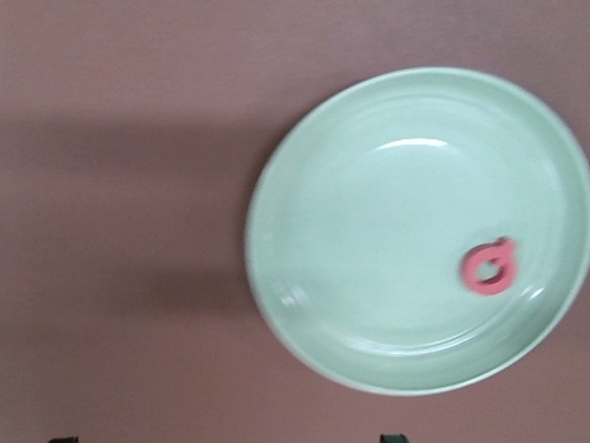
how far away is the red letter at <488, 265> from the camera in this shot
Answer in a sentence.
I'd say 33 centimetres.
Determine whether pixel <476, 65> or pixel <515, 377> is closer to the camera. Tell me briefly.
Closer: pixel <476, 65>
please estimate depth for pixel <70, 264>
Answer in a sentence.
The depth is 33 centimetres.
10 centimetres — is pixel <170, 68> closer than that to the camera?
No.
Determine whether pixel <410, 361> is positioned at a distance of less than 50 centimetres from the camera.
Yes.
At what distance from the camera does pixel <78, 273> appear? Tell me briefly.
Close to 33 centimetres.
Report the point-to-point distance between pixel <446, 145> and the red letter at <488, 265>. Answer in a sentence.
The distance is about 8 centimetres.
